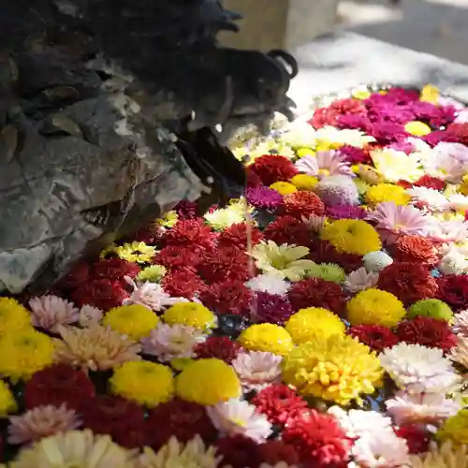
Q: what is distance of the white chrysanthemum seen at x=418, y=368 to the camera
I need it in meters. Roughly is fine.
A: 0.96
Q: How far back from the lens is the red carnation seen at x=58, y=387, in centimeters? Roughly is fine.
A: 90
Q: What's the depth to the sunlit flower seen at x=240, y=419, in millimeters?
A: 895
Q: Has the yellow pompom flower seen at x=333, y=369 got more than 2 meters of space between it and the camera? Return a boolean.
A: false
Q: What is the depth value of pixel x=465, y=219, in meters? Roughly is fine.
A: 1.21
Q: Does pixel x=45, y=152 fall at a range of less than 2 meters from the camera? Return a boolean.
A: true
